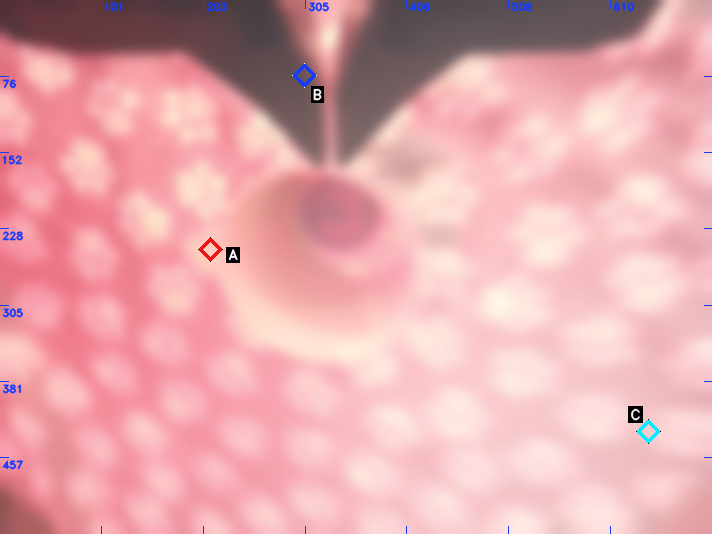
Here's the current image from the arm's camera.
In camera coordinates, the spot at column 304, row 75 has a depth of 9 cm.
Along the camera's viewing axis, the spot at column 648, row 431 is 27 cm out.
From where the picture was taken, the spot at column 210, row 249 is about 29 cm away.
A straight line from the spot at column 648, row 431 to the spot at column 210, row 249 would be 26 cm long.
